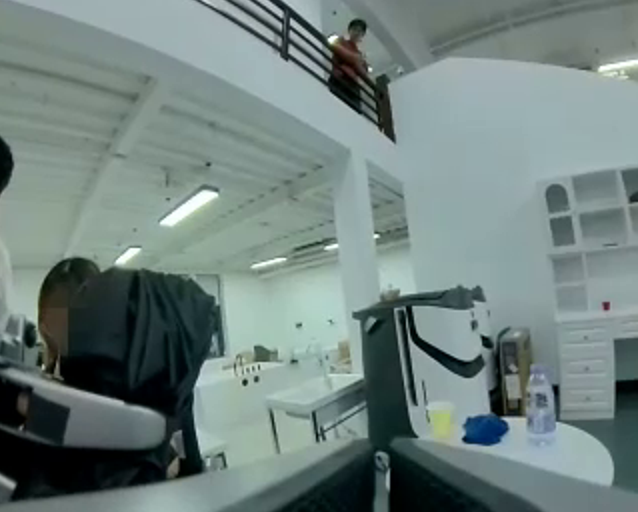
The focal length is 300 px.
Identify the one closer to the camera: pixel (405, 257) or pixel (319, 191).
Pixel (319, 191)
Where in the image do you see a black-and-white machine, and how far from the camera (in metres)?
(431, 351), 1.47 metres
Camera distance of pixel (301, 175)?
3.53 metres
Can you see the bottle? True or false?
True
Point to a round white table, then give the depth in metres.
(581, 463), 0.36 metres
